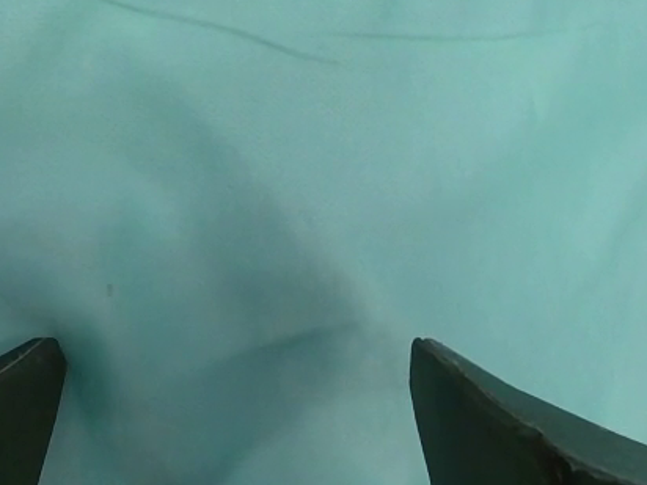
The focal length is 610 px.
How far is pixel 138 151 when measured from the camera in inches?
6.10

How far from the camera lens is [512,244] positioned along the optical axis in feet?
0.686

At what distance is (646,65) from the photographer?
0.759 ft

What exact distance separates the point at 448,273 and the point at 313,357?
52 millimetres

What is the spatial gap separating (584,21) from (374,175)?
0.098 meters

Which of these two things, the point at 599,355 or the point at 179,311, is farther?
the point at 599,355

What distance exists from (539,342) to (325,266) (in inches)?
3.40

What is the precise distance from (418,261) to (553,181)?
60 mm

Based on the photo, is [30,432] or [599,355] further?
[599,355]

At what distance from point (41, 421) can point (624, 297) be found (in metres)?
0.202

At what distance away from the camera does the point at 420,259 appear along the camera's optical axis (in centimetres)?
19.4

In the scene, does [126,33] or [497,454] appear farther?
[126,33]

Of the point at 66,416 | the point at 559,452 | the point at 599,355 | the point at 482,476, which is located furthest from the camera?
the point at 599,355

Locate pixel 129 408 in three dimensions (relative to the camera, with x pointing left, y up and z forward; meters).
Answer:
(0.051, -0.044, 0.157)

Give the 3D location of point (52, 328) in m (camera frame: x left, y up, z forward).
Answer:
(0.068, -0.022, 0.148)

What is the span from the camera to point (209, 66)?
0.162 metres

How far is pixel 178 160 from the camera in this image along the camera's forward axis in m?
0.159

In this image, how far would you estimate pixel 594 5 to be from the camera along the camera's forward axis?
0.720 ft

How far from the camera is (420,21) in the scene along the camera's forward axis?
189 mm

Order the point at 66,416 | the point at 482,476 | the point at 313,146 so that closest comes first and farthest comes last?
the point at 482,476, the point at 66,416, the point at 313,146

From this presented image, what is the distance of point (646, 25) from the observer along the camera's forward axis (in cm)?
23.0

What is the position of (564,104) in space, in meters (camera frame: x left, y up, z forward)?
(-0.081, 0.047, 0.216)
